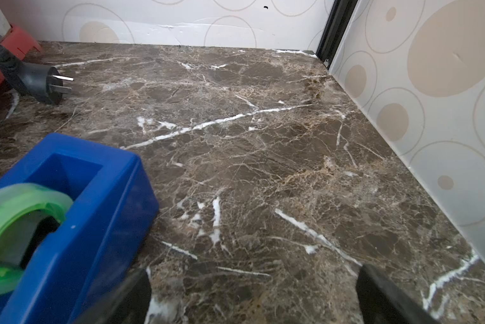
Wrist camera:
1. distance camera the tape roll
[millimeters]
94
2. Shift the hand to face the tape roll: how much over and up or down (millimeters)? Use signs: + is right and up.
-104, 32
